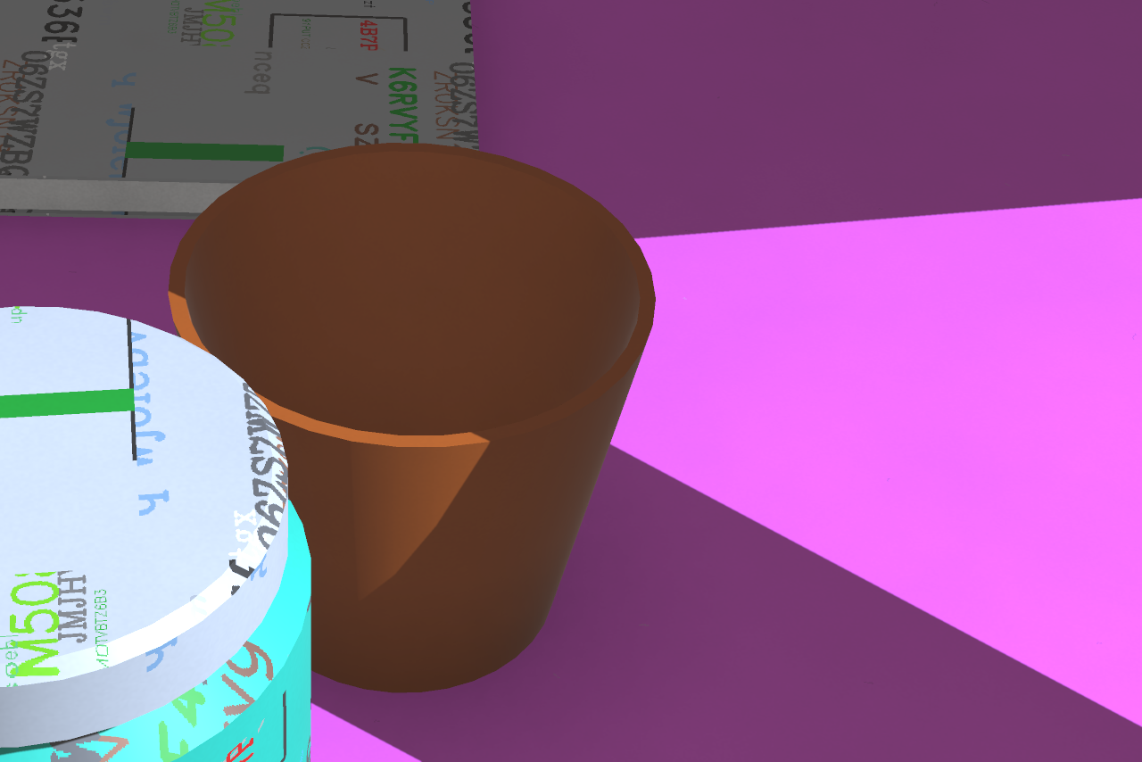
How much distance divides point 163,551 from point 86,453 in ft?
0.070

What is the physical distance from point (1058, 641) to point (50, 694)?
0.268 m

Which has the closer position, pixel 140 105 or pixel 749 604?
pixel 749 604

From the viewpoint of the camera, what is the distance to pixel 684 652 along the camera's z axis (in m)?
0.476

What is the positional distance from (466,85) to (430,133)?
25mm

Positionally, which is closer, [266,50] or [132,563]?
[132,563]

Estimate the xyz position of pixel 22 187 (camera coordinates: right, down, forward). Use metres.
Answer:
(-0.135, -0.048, 0.566)

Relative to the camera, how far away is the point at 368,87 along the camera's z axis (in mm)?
602

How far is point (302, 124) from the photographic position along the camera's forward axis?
587mm

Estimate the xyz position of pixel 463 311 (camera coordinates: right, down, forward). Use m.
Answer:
(-0.023, -0.015, 0.484)

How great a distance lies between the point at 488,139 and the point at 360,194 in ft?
0.475

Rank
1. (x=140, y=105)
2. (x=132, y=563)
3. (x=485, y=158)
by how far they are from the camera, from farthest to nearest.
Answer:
1. (x=140, y=105)
2. (x=485, y=158)
3. (x=132, y=563)

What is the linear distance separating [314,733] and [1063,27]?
0.343 meters

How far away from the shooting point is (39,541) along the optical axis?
29.0 centimetres

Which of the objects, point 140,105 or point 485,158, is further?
point 140,105

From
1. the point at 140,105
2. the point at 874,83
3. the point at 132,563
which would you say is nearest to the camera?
the point at 132,563

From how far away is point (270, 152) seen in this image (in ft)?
1.893

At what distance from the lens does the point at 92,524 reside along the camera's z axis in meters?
0.293

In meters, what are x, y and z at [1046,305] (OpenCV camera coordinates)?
(0.118, -0.019, 0.574)

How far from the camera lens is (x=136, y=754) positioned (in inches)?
11.36

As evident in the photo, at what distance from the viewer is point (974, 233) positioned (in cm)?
59.4

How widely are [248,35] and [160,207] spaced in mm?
68

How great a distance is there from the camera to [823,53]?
654 mm
